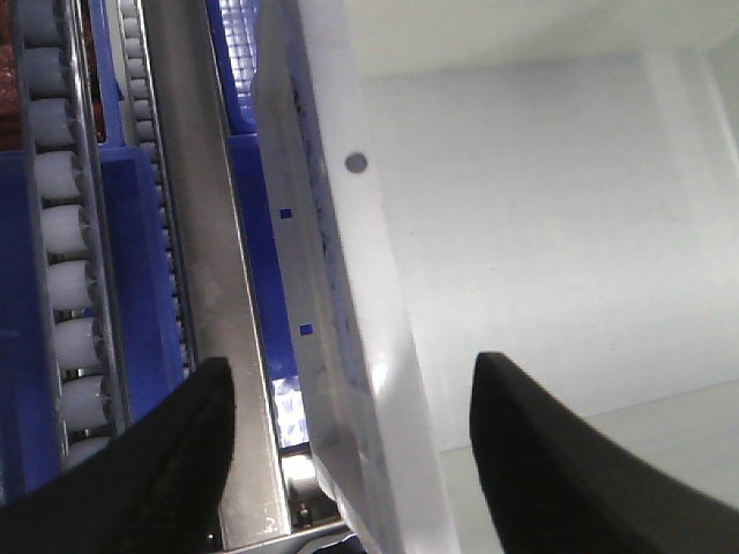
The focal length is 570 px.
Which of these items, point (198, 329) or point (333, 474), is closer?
point (333, 474)

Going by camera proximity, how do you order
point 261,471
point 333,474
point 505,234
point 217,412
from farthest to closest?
1. point 505,234
2. point 261,471
3. point 333,474
4. point 217,412

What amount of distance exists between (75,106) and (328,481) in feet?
0.943

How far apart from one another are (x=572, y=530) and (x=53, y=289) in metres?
0.344

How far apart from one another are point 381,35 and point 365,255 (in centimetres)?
22.4

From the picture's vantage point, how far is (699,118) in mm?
459

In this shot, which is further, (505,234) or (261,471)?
(505,234)

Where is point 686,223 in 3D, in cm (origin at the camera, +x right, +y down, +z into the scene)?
(25.7, -2.2, 44.1)

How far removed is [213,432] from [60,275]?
0.293 meters

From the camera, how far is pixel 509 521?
0.321 ft

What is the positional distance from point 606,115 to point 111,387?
40.5 cm

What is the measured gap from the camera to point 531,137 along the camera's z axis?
43.1 cm

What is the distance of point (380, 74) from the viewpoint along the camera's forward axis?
398 millimetres

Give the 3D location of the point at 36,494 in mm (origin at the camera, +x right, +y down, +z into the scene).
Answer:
(-39, 30, 70)

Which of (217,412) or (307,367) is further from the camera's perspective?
(307,367)

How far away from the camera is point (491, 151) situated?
1.385 feet

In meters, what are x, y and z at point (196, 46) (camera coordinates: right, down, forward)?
(-0.100, -0.131, 0.366)

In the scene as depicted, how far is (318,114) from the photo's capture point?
0.565 feet

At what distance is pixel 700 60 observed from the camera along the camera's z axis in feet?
1.522

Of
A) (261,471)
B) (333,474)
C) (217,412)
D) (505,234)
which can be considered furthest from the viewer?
(505,234)

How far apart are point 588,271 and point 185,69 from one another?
0.312 metres

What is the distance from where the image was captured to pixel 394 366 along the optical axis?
0.173 meters

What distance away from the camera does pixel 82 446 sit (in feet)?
1.080
